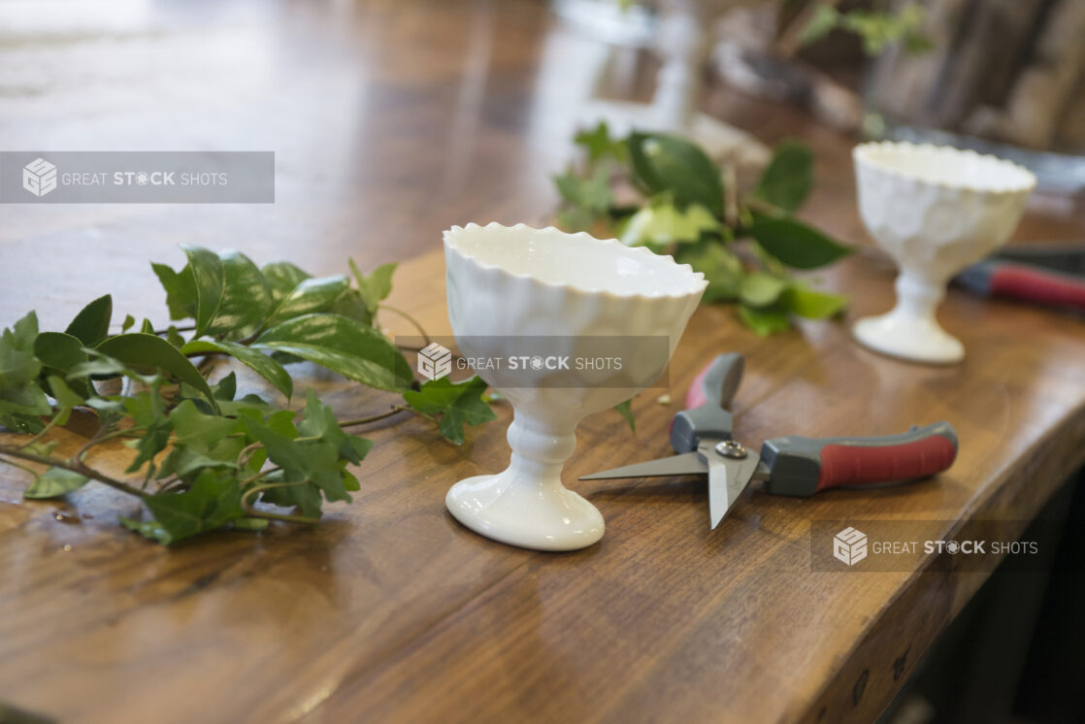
(1) From the image, estimate how long the garden shears at (782, 454) really is. (in meters)
Solution: 0.173
(2) Which lies at the greater depth: the leafy green sprig at (706, 220) or the red and grey shear handle at (856, 459)?
Solution: leafy green sprig
(3) Between the garden shears at (782, 454) and the leafy green sprig at (706, 220), what's the distance, in meters?
Solution: 0.353
